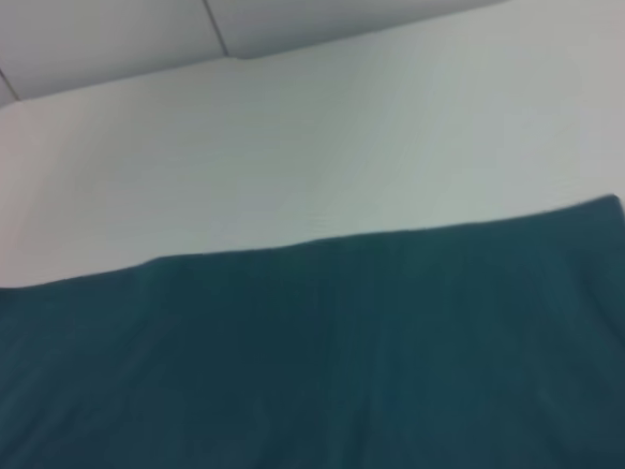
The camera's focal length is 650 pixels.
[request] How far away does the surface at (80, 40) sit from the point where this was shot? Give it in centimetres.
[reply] 94.4
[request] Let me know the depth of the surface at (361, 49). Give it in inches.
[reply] 31.1
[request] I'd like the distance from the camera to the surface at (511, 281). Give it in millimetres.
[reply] 419
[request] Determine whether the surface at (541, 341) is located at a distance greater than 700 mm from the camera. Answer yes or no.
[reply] no
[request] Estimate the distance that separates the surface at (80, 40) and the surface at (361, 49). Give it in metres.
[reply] 0.427
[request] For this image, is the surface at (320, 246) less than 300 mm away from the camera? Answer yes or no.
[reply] no
